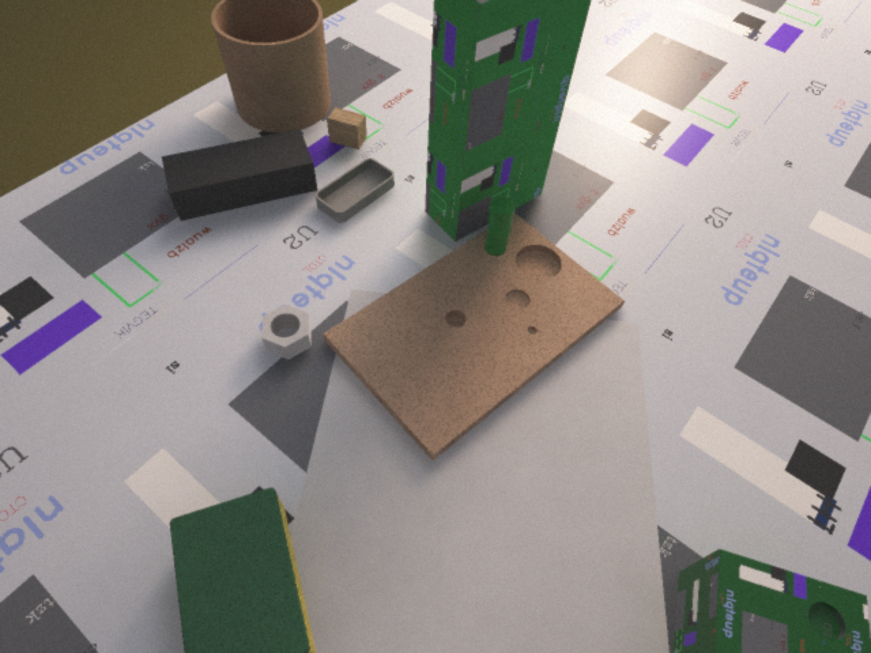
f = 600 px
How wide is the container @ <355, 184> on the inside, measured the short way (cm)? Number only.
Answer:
3.0
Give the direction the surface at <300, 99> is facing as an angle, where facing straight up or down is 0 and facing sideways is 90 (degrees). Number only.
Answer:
89
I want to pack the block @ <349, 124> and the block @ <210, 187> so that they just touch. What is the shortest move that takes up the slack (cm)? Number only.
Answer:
3.0
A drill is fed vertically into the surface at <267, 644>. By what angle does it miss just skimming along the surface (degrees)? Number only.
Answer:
90
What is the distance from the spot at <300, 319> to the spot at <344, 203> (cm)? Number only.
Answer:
13.5
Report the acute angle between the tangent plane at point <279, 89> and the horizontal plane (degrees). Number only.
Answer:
89
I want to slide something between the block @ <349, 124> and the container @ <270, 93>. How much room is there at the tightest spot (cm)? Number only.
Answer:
2.3
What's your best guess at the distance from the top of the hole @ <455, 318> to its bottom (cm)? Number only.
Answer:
0.7
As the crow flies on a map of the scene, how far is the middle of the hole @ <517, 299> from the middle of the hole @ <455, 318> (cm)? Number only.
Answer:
5.2
